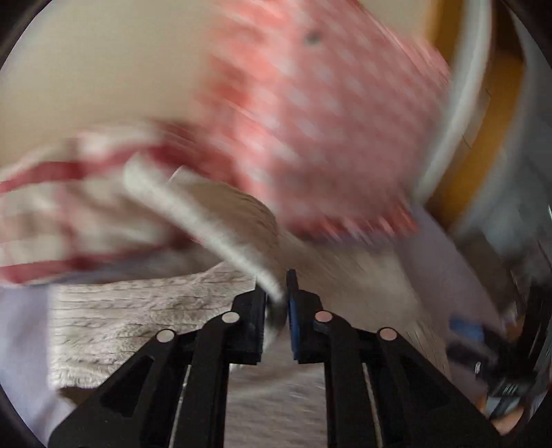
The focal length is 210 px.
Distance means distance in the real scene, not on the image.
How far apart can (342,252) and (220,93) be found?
0.957 ft

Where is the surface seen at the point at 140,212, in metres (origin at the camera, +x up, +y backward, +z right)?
(0.016, -0.206, -0.152)

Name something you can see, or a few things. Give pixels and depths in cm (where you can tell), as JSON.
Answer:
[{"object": "dotted pillow", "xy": [311, 114], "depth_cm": 23.6}, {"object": "sleeve", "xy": [207, 221]}]

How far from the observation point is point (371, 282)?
0.957 feet

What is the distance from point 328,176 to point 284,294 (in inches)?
9.20

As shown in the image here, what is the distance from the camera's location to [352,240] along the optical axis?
0.357 meters

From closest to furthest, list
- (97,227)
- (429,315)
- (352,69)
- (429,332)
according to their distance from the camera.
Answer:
(97,227), (352,69), (429,332), (429,315)

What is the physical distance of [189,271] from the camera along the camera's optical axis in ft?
0.806

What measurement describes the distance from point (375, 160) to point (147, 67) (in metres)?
0.401

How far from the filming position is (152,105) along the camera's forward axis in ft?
0.830

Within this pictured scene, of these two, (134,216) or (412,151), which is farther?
(412,151)

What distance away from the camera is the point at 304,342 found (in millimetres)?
69

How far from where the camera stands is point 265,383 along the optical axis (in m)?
0.168

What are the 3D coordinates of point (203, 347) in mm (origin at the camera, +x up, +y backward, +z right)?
(-41, -61, -24)

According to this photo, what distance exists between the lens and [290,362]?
0.603ft

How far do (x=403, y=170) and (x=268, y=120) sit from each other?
31.3 cm

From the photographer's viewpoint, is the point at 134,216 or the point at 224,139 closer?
the point at 134,216

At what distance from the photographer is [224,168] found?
0.253m
